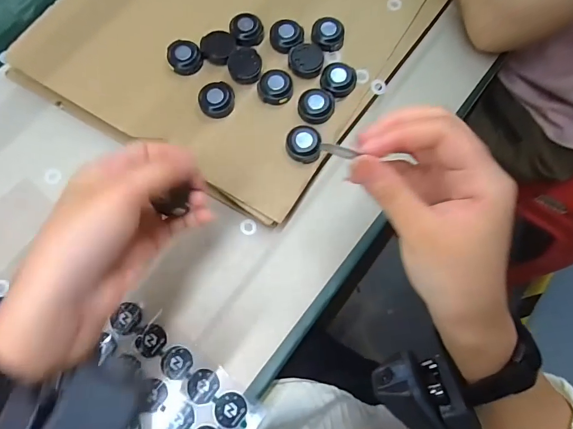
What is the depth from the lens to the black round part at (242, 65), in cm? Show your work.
Edge pixels: (244, 47), (244, 84)
True size across the line of sight ≈ 3.3 cm
Apparent size = 84 − 47 = 37 px
Focal length ≈ 370 px
Distance from the camera = focal length × true size ÷ apparent size = 370 × 3.3 ÷ 37 = 33.0 cm
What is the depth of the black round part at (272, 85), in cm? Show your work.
Edge pixels: (274, 69), (274, 105)
True size across the line of sight ≈ 3.1 cm
Apparent size = 105 − 69 = 36 px
Distance from the camera = focal length × true size ÷ apparent size = 370 × 3.1 ÷ 36 = 31.9 cm
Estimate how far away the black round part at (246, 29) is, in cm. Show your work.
Edge pixels: (229, 29), (263, 29)
True size across the line of sight ≈ 3.1 cm
Apparent size = 263 − 229 = 34 px
Distance from the camera = focal length × true size ÷ apparent size = 370 × 3.1 ÷ 34 = 33.7 cm
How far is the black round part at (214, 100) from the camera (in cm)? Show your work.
Edge pixels: (216, 82), (216, 118)
True size across the line of sight ≈ 3.1 cm
Apparent size = 118 − 82 = 36 px
Distance from the camera = focal length × true size ÷ apparent size = 370 × 3.1 ÷ 36 = 31.9 cm
